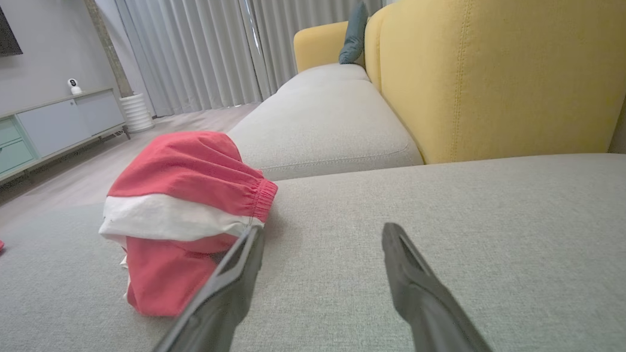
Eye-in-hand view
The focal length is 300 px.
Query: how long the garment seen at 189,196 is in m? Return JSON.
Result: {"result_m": 0.14}
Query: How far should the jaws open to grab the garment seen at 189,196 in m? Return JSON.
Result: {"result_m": 0.10}
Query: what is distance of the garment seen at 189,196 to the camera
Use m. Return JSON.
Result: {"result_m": 0.24}
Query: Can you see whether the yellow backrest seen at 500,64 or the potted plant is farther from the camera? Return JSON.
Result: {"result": "potted plant"}
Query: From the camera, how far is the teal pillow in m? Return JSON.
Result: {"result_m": 2.17}
